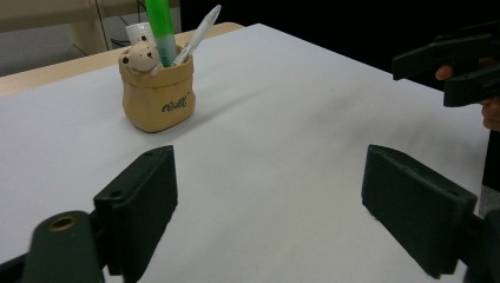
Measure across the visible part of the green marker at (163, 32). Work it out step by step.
Physical size ≈ 2.3 cm
Edges: (153, 34), (174, 30)
Apparent size = √((174 − 153)² + (34 − 30)²) = 21 px
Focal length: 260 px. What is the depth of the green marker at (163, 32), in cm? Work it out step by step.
Depth = focal length × physical size / apparent size = 260 × 2.3 / 21 = 28.5 cm
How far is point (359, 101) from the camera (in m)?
0.409
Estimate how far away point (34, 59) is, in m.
1.707
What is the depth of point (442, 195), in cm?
6.7
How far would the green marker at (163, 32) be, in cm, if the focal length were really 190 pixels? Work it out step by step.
Depth = focal length × physical size / apparent size = 190 × 2.3 / 21 = 20.8 cm
